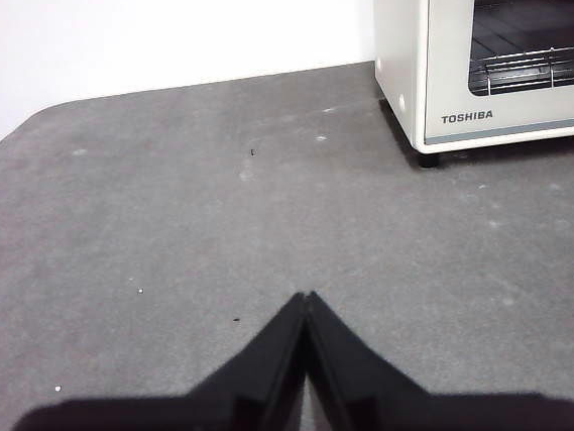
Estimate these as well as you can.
[request] Tell me the distance from the viewpoint to the surface at x=279, y=24. Tell me briefly.
[reply] Somewhere near 0.669 m.
[request] Tell me the distance from the viewpoint to the surface at x=152, y=193. Tell me briefly.
[reply] Somewhere near 0.441 m.
[request] Tell me the distance from the viewpoint to the surface at x=439, y=362. Tell me briefly.
[reply] Somewhere near 0.240 m.
[request] Tell me the distance from the viewpoint to the surface at x=232, y=132. Tell me briefly.
[reply] Somewhere near 0.536 m.
[request] Tell me the distance from the viewpoint to the surface at x=337, y=38. Tell me briefly.
[reply] Somewhere near 0.683 m.
[request] Tell me the distance from the viewpoint to the surface at x=428, y=340. Tell me briefly.
[reply] Somewhere near 0.252 m.
[request] I want to know how far the surface at x=285, y=121 is from the camera. Tell me briefly.
[reply] 0.545 m or so.
